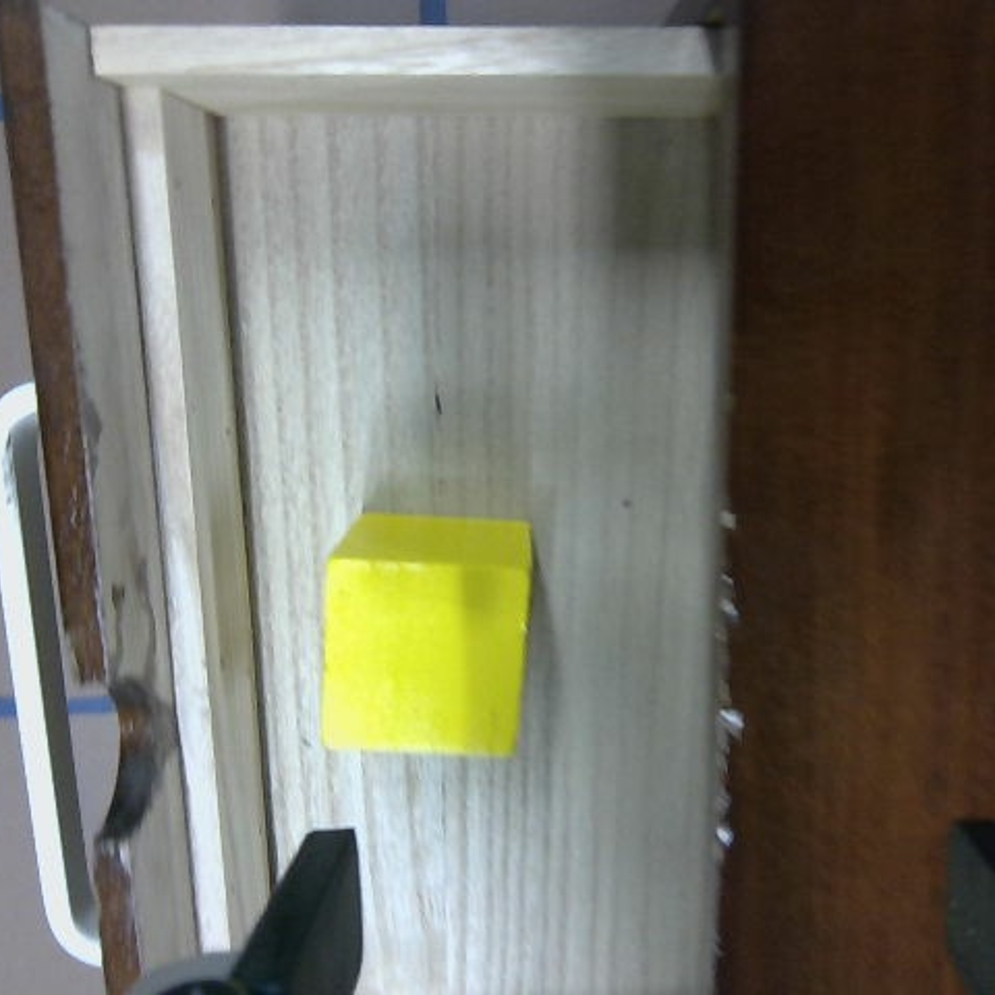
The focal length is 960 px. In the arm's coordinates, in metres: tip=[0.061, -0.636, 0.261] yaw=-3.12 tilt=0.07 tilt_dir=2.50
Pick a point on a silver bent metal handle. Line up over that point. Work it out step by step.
Silver bent metal handle: pixel (23, 558)
Where the gripper would land: (590, 624)
Error right in the picture ≈ -0.146 m
Error up in the picture ≈ 0.033 m
Picture right, in the arm's axes = (cos(yaw), sin(yaw)) = (cos(-3.12), sin(-3.12)) = (-1.000, -0.022)
Picture up, in the arm's axes = (-sin(yaw), cos(yaw)) = (0.022, -1.000)
Move = error right · picture right + error up · picture up = -0.146 · (-1.000, -0.022) + 0.033 · (0.022, -1.000) = (0.147, -0.030) m
Target = tip + move = (0.061, -0.636) + (0.147, -0.030) = (0.208, -0.666) m
Distance to move = √(0.147² + (-0.030)²) = 0.150 m
Lined up to begin with (within 0.02 m)? 0.150 ≥ 0.02, so no
